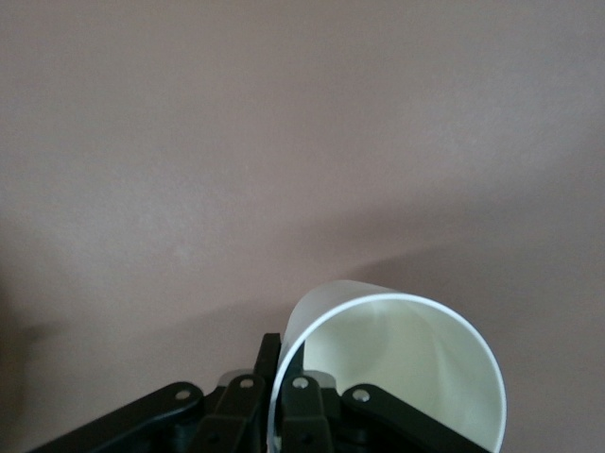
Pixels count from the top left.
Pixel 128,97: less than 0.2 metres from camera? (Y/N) N
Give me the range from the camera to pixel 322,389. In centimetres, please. 12.5
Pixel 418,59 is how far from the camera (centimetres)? 28.2
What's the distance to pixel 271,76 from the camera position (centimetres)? 27.8
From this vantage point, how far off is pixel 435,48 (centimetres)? 28.2
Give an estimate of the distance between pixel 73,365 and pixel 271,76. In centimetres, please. 26.9
